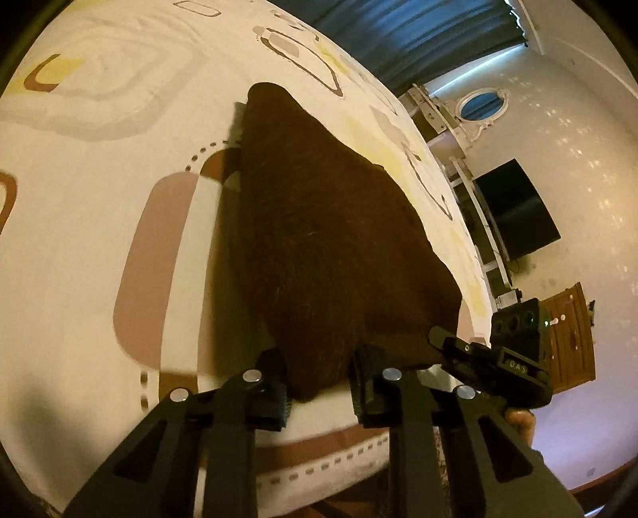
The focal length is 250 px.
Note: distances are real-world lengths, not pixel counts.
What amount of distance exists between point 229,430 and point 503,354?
0.213 meters

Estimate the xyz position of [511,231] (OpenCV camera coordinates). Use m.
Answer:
(1.556, -0.292, 1.539)

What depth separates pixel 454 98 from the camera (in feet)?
7.697

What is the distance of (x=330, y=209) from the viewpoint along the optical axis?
0.534ft

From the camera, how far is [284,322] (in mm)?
116

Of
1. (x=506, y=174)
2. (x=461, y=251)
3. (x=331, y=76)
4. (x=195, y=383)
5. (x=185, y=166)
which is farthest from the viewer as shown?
(x=506, y=174)

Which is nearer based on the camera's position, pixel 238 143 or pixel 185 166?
pixel 185 166

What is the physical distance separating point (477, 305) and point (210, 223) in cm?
68.4

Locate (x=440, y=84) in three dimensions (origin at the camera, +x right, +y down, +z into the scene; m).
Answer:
(1.680, -2.580, 2.408)

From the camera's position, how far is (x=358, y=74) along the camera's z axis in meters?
0.795

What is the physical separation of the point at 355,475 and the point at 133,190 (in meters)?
0.246

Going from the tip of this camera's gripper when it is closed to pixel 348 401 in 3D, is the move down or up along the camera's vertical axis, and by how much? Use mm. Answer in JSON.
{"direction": "down", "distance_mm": 64}

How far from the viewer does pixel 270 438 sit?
0.111 m

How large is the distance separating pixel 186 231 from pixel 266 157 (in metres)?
0.076

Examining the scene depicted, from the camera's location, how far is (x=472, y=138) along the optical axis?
2096 mm

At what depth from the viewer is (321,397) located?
147mm

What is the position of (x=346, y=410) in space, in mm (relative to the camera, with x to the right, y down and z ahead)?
(19, 104, 156)

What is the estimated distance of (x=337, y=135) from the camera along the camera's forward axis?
330 mm

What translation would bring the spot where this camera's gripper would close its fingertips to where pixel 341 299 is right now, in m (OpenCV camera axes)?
(0.012, -0.017, 0.001)

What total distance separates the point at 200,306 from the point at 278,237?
0.058m

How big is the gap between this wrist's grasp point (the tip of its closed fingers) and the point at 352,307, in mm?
22

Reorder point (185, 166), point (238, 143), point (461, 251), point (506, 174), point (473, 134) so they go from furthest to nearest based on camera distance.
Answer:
point (473, 134), point (506, 174), point (461, 251), point (238, 143), point (185, 166)

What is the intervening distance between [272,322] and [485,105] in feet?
11.420

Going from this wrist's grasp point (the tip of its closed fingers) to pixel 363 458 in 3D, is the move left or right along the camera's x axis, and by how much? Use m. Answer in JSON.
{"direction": "right", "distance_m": 0.034}

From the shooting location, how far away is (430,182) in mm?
679

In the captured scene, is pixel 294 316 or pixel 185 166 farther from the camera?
pixel 185 166

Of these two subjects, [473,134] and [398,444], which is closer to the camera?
[398,444]
